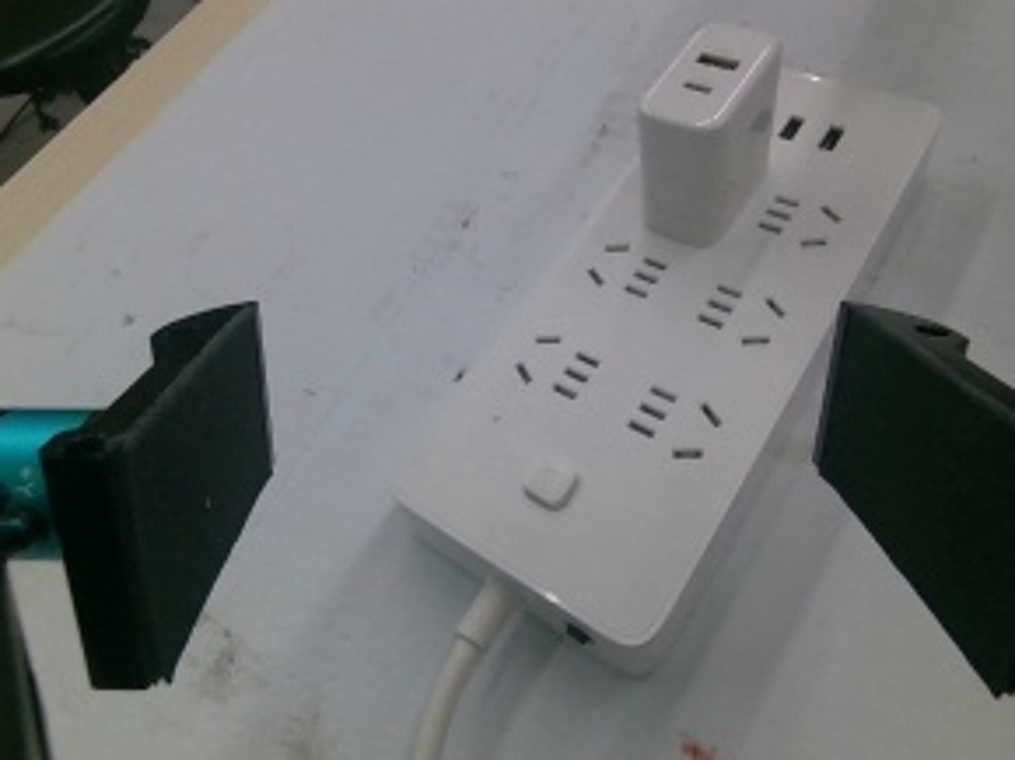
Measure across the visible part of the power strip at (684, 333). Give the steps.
Real size ~ 8.5 cm
Endpoints: (562, 260), (796, 401)
Size in pixels = sqrt((796 - 562)**2 + (401 - 260)**2) = 273 px
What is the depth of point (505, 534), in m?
0.20
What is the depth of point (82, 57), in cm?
103.9
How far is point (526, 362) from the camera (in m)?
0.23
